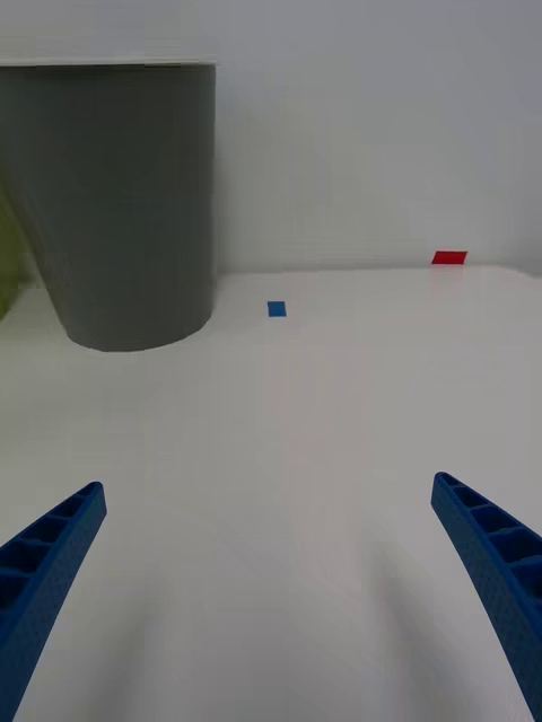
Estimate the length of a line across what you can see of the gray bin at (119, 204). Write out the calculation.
True size ≈ 23.1 cm
Opposite edges: (108, 64), (108, 351)
Size in pixels = 351 - 64 = 287 px
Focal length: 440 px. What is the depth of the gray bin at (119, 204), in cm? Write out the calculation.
Depth = focal length · true size / size in pixels = 440 · 23.1 / 287 = 35.4 cm
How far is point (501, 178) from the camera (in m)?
0.536
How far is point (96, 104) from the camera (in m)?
0.291
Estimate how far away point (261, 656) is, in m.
0.201
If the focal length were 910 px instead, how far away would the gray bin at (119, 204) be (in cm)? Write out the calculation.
Depth = focal length · true size / size in pixels = 910 · 23.1 / 287 = 73.2 cm
